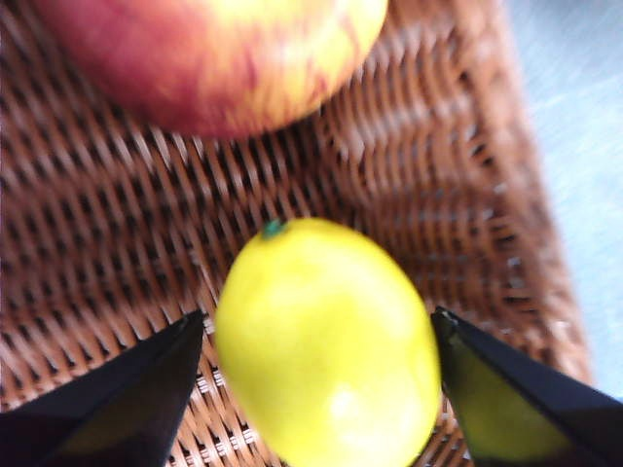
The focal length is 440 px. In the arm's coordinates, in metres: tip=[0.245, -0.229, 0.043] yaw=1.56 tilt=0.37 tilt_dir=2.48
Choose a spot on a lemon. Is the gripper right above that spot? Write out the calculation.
Lemon: at (326, 344)
Going straight down, the gripper lands at: (318, 323)
Offset right in the image ~ -0.004 m
Offset up in the image ~ 0.003 m
Image right, in the arm's axes = (cos(yaw), sin(yaw)) = (cos(1.56), sin(1.56)) = (0.011, 1.000)
Image up, in the arm's axes = (-sin(yaw), cos(yaw)) = (-1.000, 0.011)
Move = offset right * image right + offset up * image up = -0.004 * (0.011, 1.000) + 0.003 * (-1.000, 0.011) = (-0.003, -0.004) m
New position = tip + move = (0.245, -0.229) + (-0.003, -0.004) = (0.242, -0.233) m
Distance to move = sqrt((-0.003)**2 + (-0.004)**2) = 0.005 m
Lined up (within 0.02 m)? 0.005 < 0.02, so yes
